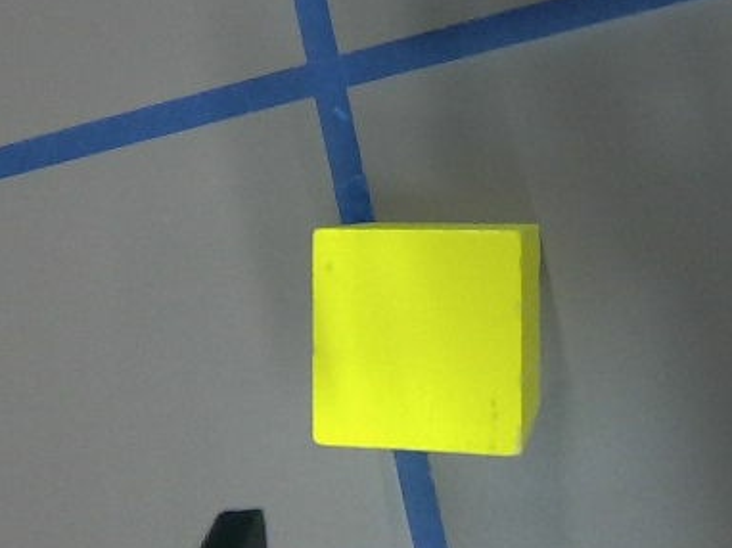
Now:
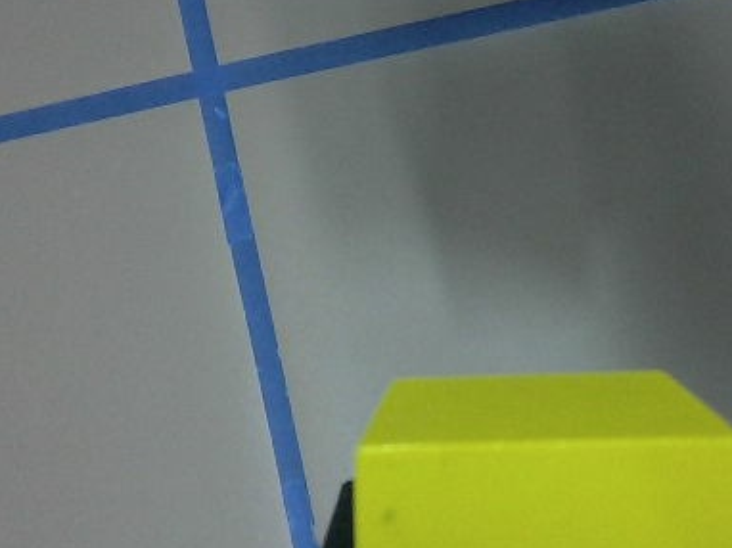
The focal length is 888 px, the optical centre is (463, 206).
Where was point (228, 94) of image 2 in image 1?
[351, 91]
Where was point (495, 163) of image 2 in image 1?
[682, 165]
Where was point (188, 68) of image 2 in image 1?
[304, 60]
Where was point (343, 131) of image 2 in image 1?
[491, 130]
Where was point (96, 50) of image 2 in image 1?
[195, 45]
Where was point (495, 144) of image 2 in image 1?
[682, 141]
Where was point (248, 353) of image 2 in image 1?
hidden
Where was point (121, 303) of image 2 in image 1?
[221, 346]
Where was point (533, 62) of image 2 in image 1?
[729, 37]
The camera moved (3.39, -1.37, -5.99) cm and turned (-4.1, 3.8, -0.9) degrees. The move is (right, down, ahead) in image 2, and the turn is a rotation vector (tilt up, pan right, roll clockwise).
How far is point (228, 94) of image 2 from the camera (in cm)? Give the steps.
Same point in image 1: (351, 91)
Lens distortion: small
With the camera's turn undone = (351, 91) rotated by (4.1, -3.8, 0.9) degrees = (291, 22)
Shift in y = 22 - 94 = -72 px
Pixels from centre = 22 - 206 = -184 px
Depth = (focal length * move down - pixels from centre * move ahead) / shift = (888 * (-1.37) - (-184) * (-5.99)) / (-72) = (-1216.56 - 1102.16) / (-72) = -2318.72 / (-72) = 32.2 cm
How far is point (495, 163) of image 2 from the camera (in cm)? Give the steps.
Same point in image 1: (682, 165)
Lens distortion: small
With the camera's turn undone = (682, 165) rotated by (4.1, -3.8, 0.9) degrees = (623, 105)
Shift in x = 623 - 495 = 128 px
Pixels from centre = 623 - 463 = 160 px
Depth = (focal length * move right - pixels from centre * move ahead) / shift = (888 * 3.39 - 160 * (-5.99)) / 128 = (3010.32 - (-958.4)) / 128 = 3968.72 / 128 = 31.0 cm
